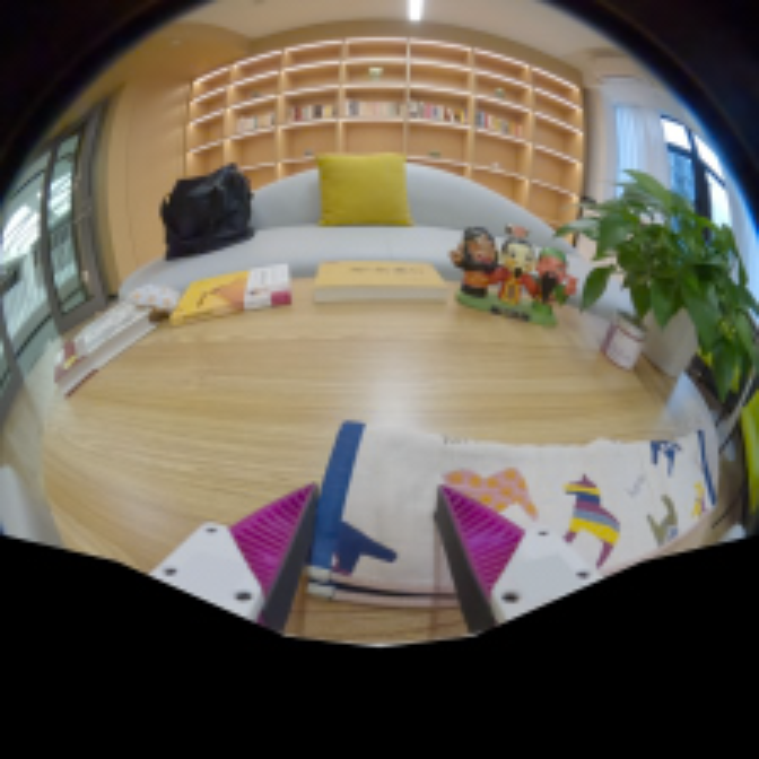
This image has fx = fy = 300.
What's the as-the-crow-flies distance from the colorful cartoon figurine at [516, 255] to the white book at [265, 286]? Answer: Close to 39.8 cm.
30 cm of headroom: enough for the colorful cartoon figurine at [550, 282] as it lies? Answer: Yes.
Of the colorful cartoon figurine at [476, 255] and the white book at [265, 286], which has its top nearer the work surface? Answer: It's the white book.
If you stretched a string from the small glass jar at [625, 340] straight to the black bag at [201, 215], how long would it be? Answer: About 120.5 cm, straight-line.
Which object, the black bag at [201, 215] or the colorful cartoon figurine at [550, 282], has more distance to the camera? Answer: The black bag is further.
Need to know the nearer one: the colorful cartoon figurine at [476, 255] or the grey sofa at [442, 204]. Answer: The closer one is the colorful cartoon figurine.
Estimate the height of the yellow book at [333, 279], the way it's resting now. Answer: It's 3.1 cm tall.
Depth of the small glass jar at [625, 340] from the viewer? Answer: It's about 32.2 cm away.
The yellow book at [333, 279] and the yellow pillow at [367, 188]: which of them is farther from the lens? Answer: The yellow pillow sits farther back.
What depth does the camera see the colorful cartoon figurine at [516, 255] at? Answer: 38.9 cm from the camera.
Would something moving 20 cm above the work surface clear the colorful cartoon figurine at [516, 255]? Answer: Yes.
